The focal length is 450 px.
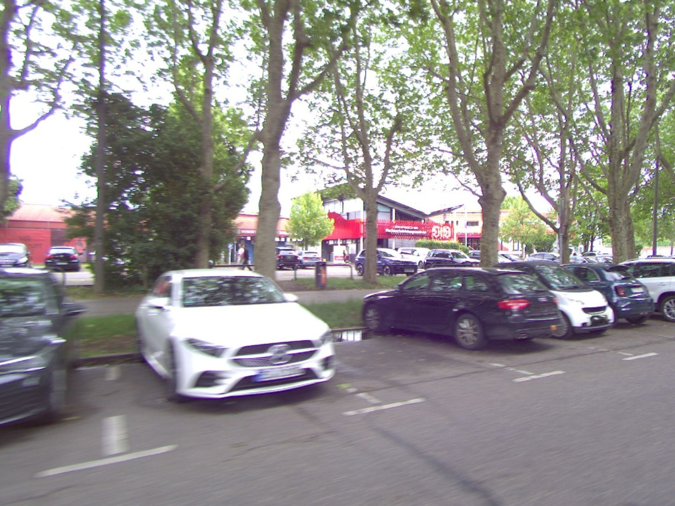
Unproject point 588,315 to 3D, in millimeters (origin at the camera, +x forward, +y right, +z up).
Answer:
(8735, 5080, -1203)

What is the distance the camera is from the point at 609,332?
8.97 m

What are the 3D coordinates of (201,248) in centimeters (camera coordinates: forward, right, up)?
(1649, -488, 18)

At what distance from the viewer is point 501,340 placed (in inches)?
327

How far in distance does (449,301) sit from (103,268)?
1322 centimetres

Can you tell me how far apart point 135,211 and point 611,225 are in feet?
58.1

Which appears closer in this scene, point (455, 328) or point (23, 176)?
point (455, 328)

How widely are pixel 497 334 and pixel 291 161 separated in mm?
22434

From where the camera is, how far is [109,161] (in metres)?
17.5

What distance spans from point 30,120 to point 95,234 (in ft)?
17.3

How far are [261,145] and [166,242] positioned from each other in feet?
22.4

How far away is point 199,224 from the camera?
16.1 metres

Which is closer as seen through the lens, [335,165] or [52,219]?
[335,165]

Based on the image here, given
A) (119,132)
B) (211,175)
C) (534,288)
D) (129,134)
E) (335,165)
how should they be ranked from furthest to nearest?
(335,165)
(211,175)
(119,132)
(129,134)
(534,288)

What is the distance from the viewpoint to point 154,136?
14909mm

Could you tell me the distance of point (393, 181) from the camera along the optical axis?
80.4ft

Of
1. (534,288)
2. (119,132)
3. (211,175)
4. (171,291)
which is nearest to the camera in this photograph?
(171,291)

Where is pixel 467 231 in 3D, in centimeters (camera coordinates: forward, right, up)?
(7766, 2298, 364)

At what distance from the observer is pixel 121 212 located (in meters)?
15.1

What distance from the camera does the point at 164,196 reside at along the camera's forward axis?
53.7 ft

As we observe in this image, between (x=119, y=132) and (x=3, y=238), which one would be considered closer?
(x=119, y=132)

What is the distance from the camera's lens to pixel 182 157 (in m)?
16.4

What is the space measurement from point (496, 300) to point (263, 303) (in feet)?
13.0
